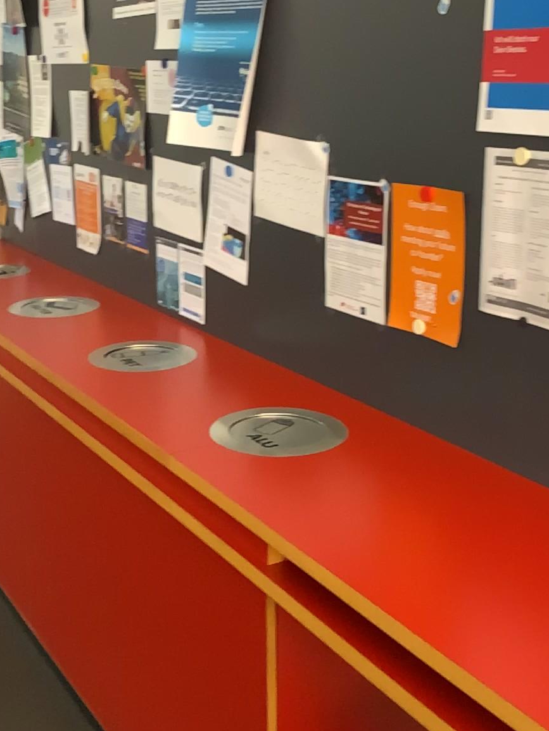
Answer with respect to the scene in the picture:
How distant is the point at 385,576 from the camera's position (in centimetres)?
150

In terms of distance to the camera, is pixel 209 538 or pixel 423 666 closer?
pixel 423 666

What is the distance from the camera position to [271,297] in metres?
2.46

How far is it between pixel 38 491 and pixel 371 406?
3.22ft

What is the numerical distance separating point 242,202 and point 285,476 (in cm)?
89

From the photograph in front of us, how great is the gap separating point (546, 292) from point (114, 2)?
6.00ft

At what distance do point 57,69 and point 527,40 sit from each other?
217 cm

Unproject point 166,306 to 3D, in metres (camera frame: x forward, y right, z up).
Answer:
(2.93, -0.31, 0.17)

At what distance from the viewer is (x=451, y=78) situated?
1827 millimetres

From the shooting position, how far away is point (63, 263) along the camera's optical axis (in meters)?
3.55

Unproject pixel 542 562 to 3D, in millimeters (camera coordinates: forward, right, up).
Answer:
(1537, 391, -287)

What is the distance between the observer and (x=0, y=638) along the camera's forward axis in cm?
293

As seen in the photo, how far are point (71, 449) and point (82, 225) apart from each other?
121cm

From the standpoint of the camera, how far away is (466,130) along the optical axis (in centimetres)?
182

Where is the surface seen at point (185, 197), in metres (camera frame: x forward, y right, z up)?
(2.75, -0.24, 0.46)

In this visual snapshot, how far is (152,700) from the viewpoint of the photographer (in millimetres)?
2202

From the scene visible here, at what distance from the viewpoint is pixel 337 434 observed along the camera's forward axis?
206 cm

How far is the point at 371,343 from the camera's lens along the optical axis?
7.07ft

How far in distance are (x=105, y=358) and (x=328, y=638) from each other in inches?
46.2
